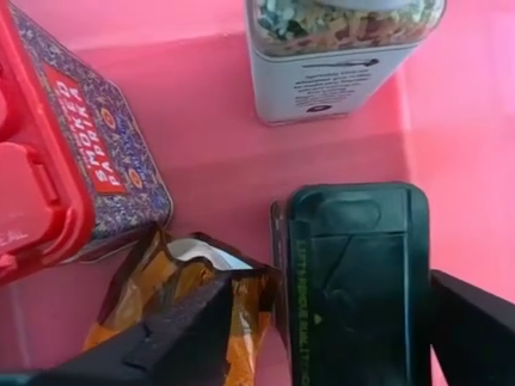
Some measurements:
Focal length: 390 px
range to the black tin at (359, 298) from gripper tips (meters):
0.031
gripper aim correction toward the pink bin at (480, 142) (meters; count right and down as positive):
(0.070, -0.029)
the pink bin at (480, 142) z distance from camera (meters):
0.165
